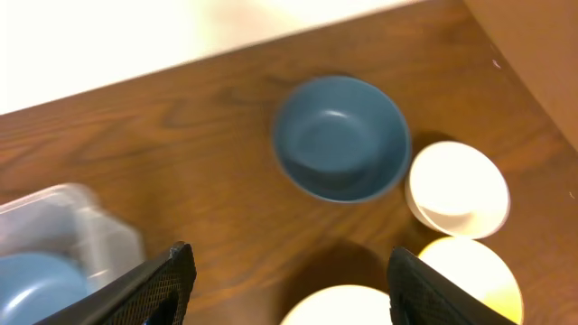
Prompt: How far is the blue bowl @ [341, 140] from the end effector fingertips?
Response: ~0.347 metres

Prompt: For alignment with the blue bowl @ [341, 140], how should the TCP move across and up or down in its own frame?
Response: right: 0.078 metres / down: 0.078 metres

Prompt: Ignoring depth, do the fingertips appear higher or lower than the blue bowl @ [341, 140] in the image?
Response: lower

